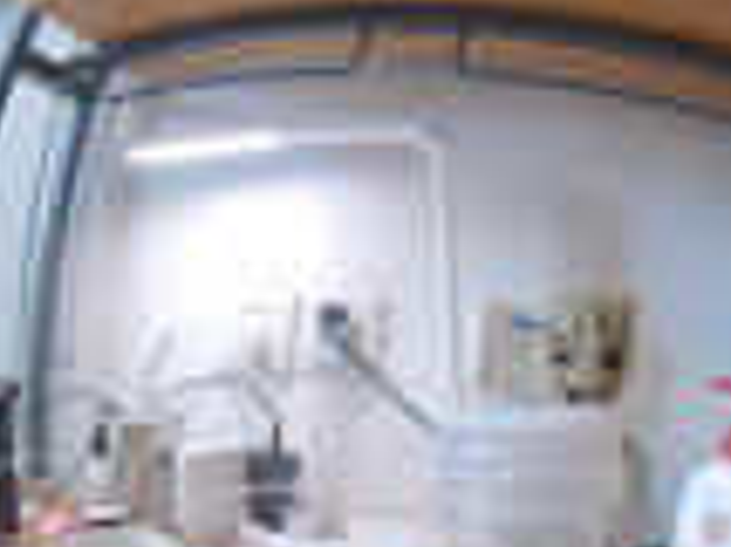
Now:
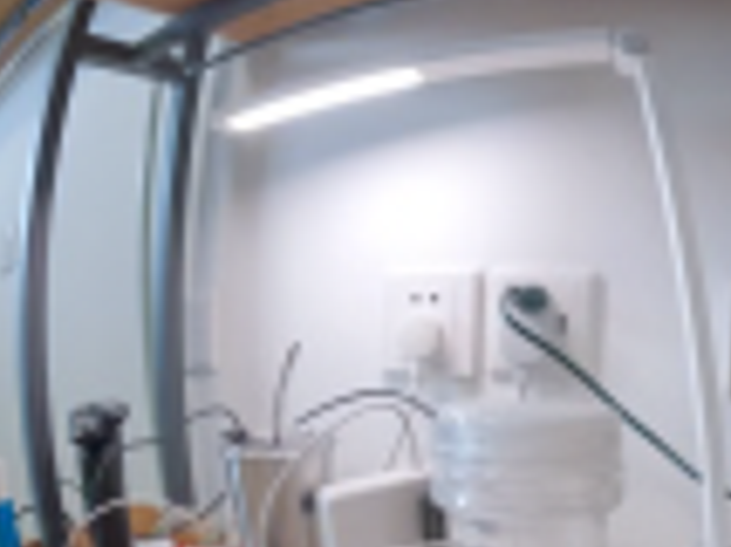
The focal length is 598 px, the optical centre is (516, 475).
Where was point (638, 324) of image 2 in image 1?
[414, 337]
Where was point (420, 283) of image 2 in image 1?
[252, 299]
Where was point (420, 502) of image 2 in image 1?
[248, 462]
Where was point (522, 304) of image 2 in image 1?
[330, 318]
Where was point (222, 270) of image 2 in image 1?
[91, 273]
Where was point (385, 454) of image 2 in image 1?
[220, 426]
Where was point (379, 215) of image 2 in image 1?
[226, 240]
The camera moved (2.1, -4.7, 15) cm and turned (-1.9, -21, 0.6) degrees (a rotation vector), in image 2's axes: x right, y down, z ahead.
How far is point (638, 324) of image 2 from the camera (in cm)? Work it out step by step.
In image 1: (414, 337)
Lens distortion: small
Corrected for the turn = (414, 337) rotated by (1.9, 21, -0.6) degrees = (634, 315)
Shift in y = 315 − 324 = -9 px, too small to triangulate
Estimated depth ≈ 42.9 cm
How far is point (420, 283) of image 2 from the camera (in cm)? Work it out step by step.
In image 1: (252, 299)
Lens distortion: too large to triangulate
Estimated depth ≈ 46.6 cm
